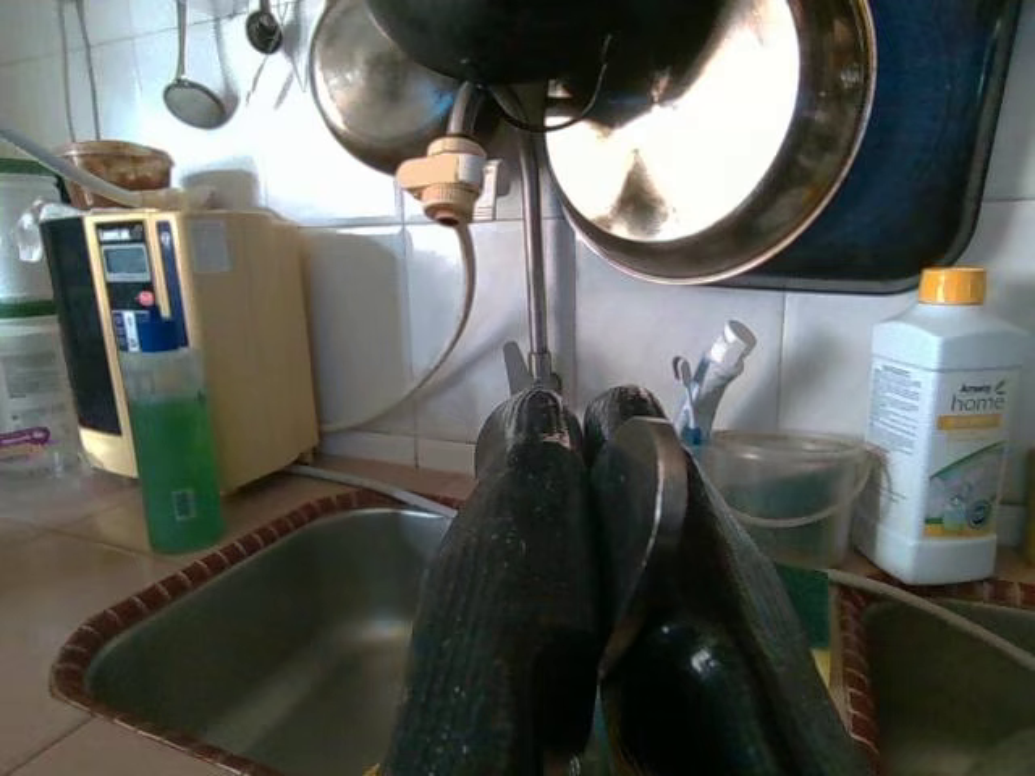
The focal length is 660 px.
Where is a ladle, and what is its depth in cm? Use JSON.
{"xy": [198, 89], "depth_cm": 74.2}
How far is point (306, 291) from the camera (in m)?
0.757
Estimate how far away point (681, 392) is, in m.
0.604
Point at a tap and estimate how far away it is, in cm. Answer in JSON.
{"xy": [532, 259], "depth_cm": 60.7}
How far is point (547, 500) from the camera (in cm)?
6.7
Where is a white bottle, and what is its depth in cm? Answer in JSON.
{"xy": [943, 437], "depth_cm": 44.0}
